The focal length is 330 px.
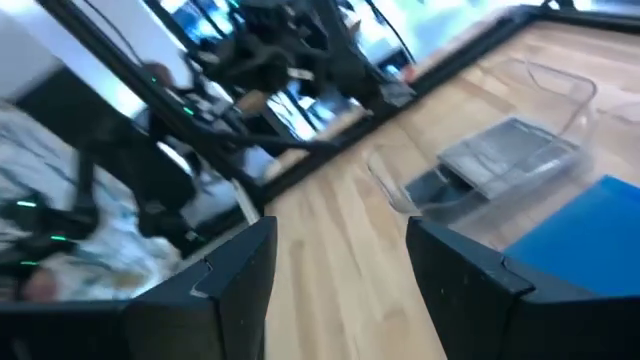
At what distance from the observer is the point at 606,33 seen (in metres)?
0.530

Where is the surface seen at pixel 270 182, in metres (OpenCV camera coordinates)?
(-0.126, 0.005, 0.851)

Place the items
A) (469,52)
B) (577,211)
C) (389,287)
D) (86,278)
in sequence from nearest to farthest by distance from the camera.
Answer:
(577,211), (389,287), (469,52), (86,278)

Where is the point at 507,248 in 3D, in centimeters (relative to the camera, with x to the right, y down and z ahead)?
(20.4, 7.3, 34.8)

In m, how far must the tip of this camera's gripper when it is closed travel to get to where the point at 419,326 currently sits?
0.336

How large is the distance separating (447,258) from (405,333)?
0.353 metres

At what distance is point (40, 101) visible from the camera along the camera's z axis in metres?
2.464

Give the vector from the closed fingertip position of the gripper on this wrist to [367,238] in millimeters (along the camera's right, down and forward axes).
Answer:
(69, 76, 424)

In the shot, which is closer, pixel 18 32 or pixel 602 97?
pixel 602 97

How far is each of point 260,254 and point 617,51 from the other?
660 millimetres

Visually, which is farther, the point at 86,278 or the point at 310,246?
the point at 86,278

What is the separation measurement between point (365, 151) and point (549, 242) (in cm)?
42.5

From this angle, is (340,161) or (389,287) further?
(340,161)

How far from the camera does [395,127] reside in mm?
710

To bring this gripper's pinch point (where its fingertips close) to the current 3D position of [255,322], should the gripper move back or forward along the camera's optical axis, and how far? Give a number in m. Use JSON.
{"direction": "back", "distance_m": 0.029}

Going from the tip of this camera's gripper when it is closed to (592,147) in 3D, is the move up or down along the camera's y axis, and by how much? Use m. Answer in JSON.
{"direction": "up", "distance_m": 0.061}

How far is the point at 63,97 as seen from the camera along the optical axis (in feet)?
8.251

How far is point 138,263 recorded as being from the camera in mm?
2800

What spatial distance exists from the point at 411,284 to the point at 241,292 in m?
0.403

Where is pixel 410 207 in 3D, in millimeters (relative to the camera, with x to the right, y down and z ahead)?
(147, 43, 520)

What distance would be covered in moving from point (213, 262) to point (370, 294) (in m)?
0.422

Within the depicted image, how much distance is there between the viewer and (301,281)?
0.554 m

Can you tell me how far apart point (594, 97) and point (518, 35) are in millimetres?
287

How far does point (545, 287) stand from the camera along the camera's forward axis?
2.48 inches

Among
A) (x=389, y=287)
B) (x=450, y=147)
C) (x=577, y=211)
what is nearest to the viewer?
(x=577, y=211)

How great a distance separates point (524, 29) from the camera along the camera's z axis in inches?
26.70

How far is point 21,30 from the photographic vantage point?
7.877 ft
